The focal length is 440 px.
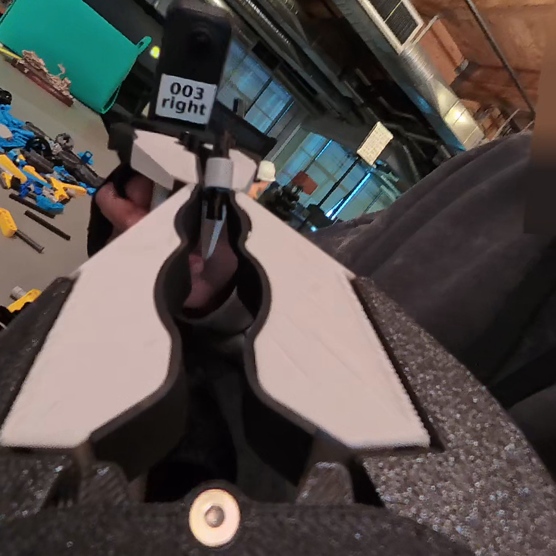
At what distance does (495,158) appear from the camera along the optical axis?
0.368 meters

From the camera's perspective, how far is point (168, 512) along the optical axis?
0.178ft

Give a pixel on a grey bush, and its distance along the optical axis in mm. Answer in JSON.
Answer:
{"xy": [218, 174], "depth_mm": 133}

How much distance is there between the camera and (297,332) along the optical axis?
0.084 meters

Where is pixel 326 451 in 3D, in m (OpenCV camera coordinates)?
(0.006, 0.025, 0.069)

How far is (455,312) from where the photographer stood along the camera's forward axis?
1.001 feet

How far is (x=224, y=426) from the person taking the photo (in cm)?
29.8

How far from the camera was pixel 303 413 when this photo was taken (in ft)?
0.234

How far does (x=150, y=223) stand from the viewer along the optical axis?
108 millimetres

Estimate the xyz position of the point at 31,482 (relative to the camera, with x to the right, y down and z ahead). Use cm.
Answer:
(-3.3, 2.7, 5.8)

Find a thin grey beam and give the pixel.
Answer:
(216, 236)

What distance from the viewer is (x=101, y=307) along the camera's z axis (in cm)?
8.4
